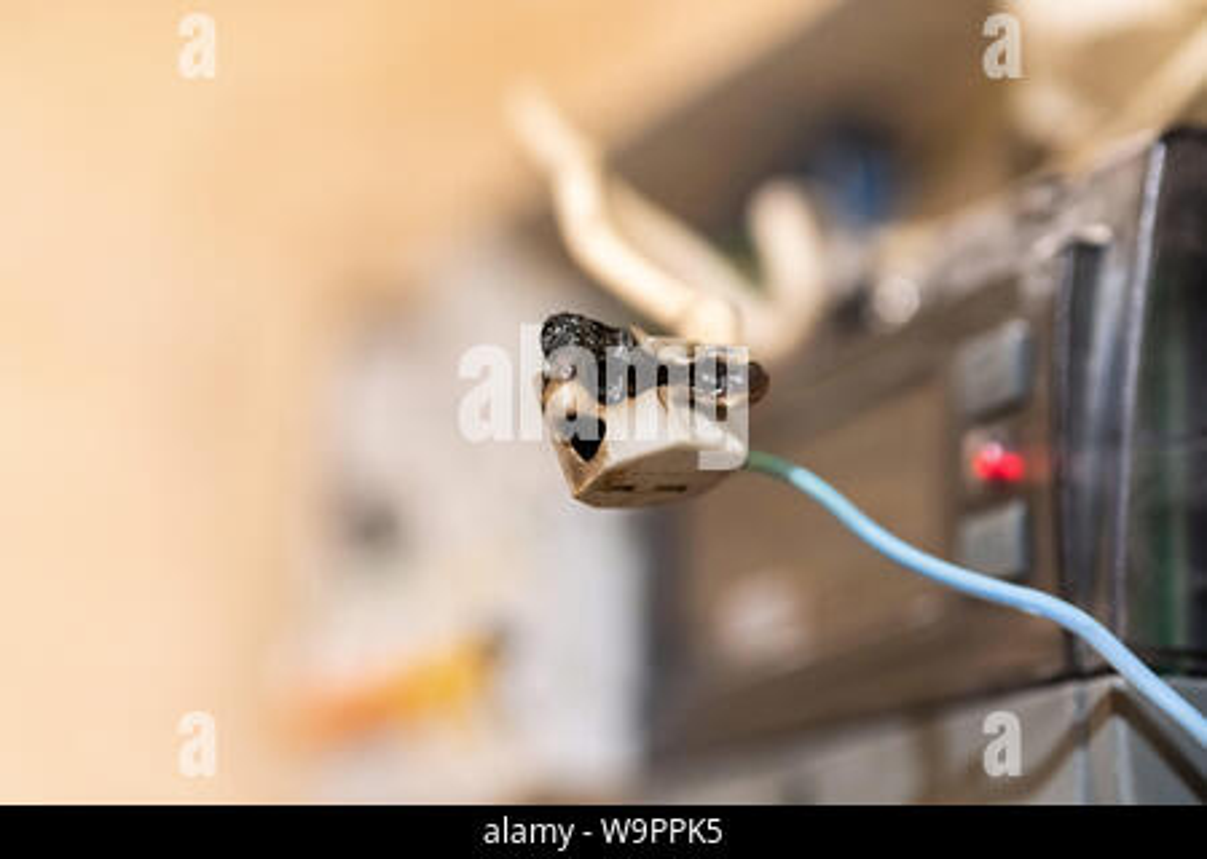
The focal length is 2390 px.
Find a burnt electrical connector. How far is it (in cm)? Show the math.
Location: (642, 412)
Endpoints: (540, 387), (744, 436)
Span in pixels = √((744 - 540)² + (436 - 387)²) = 210 px
True span ≈ 1.9 cm
Distance = focal length × true span / span in pixels = 2390 × 1.9 / 210 = 21.6 cm
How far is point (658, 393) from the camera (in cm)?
21.6
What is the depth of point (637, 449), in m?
0.213
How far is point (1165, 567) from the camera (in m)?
0.241
